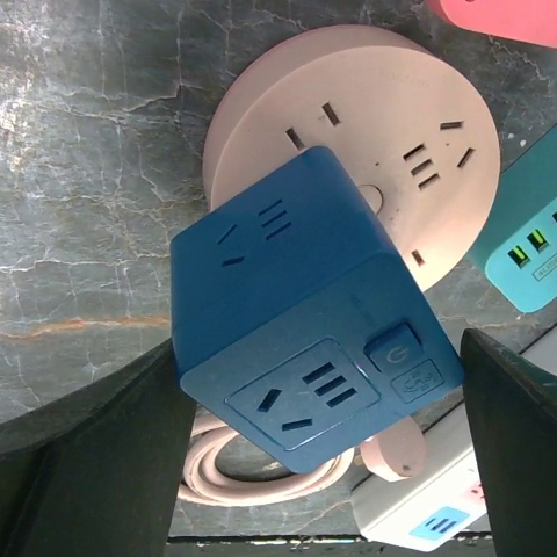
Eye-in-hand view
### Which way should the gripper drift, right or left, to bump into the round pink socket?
right

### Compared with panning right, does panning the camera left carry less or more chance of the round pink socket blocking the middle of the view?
less

